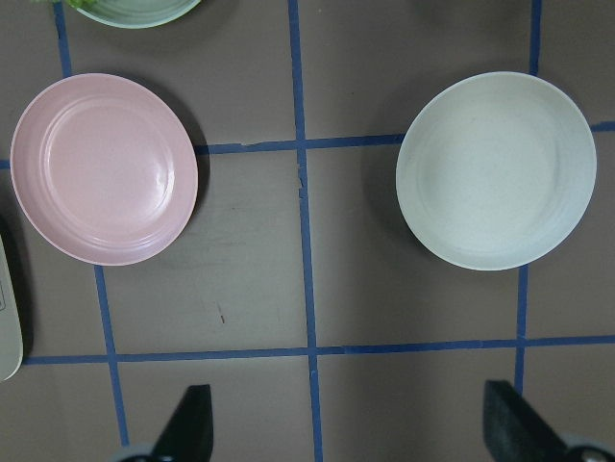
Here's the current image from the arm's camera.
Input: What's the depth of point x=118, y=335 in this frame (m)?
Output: 0.525 m.
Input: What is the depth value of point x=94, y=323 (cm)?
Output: About 52.3 cm from the camera.
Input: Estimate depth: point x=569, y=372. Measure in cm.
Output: I'd estimate 51.5 cm.
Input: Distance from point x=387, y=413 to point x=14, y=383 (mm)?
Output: It comes to 454 mm.
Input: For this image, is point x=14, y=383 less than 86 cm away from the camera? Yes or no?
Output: yes
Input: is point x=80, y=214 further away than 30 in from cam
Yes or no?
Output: no
